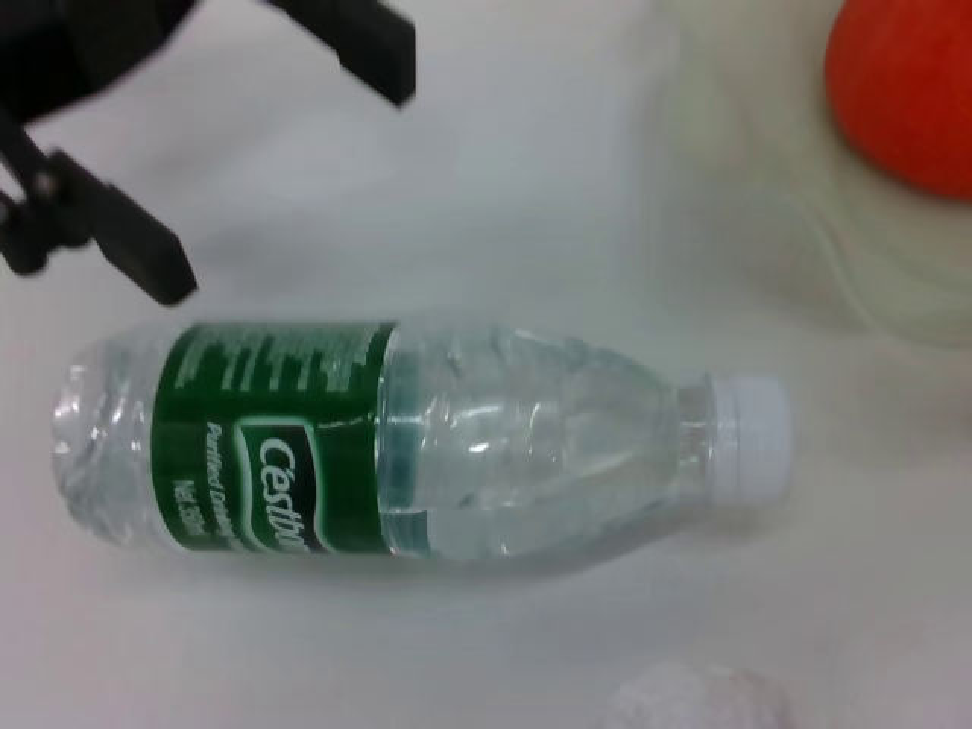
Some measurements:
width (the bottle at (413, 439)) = 0.059 metres
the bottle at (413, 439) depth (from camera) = 0.214 metres
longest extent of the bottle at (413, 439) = 0.178 metres
